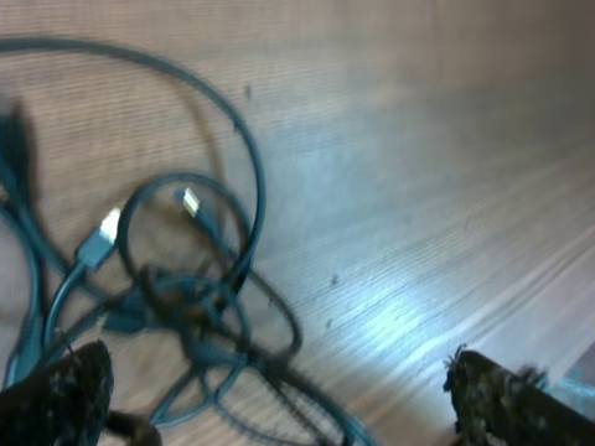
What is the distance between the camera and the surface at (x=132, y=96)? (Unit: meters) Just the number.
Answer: 0.222
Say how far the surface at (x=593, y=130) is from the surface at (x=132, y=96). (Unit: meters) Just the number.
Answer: 0.587
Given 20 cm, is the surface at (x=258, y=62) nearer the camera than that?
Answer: No
